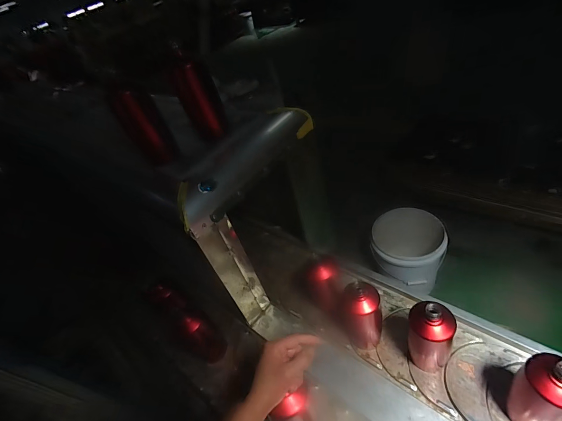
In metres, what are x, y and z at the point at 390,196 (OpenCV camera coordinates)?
(0.753, -0.096, 2.027)

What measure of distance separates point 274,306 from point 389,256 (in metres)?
0.737

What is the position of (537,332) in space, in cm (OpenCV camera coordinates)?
(121.9, 58.1, 141.3)

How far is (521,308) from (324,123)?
153.6 centimetres

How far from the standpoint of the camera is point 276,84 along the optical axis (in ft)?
3.573

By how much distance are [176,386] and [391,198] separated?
1.716 m

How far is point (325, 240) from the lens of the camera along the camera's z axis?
96.5cm

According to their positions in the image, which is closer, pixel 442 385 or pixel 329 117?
pixel 442 385

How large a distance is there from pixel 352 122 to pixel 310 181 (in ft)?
4.588

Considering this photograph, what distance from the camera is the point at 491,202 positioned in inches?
69.55

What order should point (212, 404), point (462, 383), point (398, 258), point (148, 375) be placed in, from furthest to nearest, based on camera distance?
point (398, 258)
point (148, 375)
point (212, 404)
point (462, 383)

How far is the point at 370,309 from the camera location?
61.4 centimetres

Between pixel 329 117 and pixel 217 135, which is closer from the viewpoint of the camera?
pixel 217 135

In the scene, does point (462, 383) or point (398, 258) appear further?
point (398, 258)

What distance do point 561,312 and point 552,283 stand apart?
130 millimetres

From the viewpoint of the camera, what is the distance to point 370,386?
0.642 metres

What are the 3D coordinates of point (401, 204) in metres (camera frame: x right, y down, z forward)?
(0.820, -0.047, 2.015)

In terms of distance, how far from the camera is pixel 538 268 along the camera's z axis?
147.2 centimetres

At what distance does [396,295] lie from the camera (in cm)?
78.7

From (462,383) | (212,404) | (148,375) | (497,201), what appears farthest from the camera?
(497,201)

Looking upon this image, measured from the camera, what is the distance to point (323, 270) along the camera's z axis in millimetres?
703

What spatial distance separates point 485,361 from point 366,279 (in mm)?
321

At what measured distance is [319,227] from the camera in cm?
91.3
